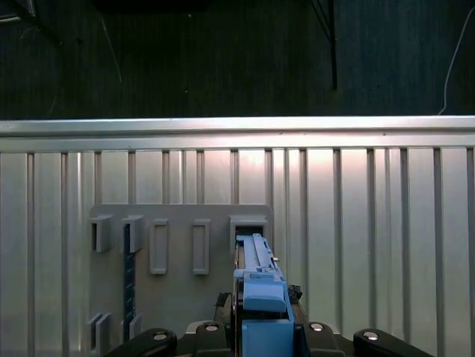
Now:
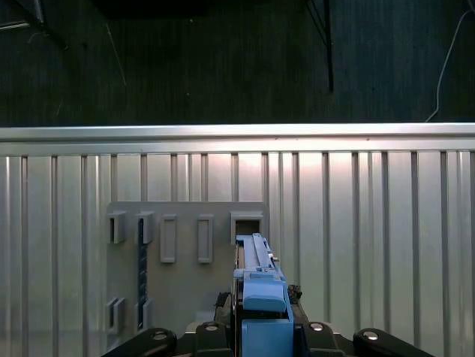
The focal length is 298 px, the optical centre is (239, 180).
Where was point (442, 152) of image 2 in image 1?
[468, 148]
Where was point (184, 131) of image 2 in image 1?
[178, 125]
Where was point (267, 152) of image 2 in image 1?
[271, 149]
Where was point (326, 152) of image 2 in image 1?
[338, 149]
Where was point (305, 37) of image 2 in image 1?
[308, 33]
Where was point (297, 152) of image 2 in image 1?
[305, 149]
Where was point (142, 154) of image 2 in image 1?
[130, 151]
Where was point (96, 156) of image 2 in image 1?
[78, 153]
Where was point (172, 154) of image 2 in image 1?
[163, 151]
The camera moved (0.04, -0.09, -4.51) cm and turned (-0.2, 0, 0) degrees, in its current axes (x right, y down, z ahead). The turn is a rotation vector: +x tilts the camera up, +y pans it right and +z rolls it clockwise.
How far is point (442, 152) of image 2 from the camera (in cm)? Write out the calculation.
Match in image 1: (468, 148)
Lens distortion: small
Without the rotation = (468, 148) rotated by (0.2, 0, 0) degrees = (468, 147)
Parallax in x = 468 − 442 = 26 px
Pixels from centre = 468 − 239 = 229 px
Depth = (focal length × move right − pixels from centre × move ahead) / parallax = (298 × 0.04 − 229 × (-4.51)) / 26 = (11.92 − (-1032.79)) / 26 = 1044.71 / 26 = 40.2 cm
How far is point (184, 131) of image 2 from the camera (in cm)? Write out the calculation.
Match in image 1: (178, 125)
Lens distortion: small
Without the rotation = (178, 125) rotated by (0.2, 0, 0) degrees = (178, 124)
Parallax in y = 124 − 131 = -7 px, too small to triangulate
Depth ≈ 38.6 cm
